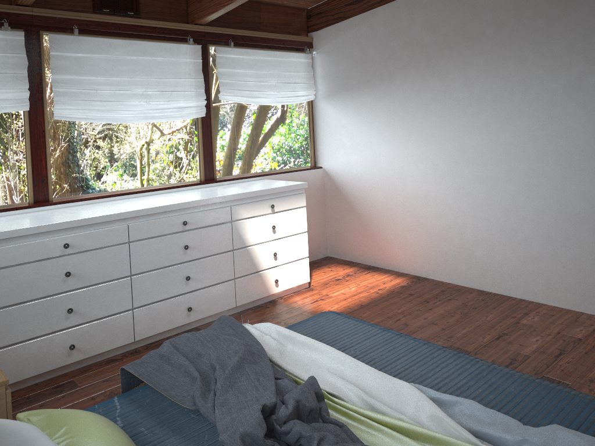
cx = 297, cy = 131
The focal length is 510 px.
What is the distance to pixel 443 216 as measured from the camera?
4191 millimetres

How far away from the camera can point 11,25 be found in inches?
134

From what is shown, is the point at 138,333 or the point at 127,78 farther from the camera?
the point at 127,78

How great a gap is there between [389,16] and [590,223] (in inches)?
89.8

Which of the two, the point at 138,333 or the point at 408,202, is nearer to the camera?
the point at 138,333

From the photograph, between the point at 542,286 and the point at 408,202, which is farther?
the point at 408,202

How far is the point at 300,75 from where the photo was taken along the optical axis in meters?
5.07

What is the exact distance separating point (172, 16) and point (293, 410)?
344 centimetres

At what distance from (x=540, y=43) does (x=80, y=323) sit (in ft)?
11.5

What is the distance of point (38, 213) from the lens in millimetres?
3251

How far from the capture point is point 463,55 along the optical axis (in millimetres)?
3987

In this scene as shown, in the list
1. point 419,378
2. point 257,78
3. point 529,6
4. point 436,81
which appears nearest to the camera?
point 419,378

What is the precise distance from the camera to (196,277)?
11.5 feet

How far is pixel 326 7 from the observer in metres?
5.13

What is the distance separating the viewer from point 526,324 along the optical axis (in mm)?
3276

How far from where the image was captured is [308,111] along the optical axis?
518 cm

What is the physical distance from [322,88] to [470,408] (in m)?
3.71

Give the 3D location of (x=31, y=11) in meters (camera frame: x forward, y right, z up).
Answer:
(3.43, -1.80, 0.81)

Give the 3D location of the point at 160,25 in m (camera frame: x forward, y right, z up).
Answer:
(4.07, -1.10, 0.84)

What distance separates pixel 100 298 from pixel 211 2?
2358 millimetres

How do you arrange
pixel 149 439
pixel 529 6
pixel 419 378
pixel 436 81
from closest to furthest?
pixel 149 439, pixel 419 378, pixel 529 6, pixel 436 81

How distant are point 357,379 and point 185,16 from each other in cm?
329

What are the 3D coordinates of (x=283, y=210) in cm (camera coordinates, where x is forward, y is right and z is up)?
(407, -11, -64)
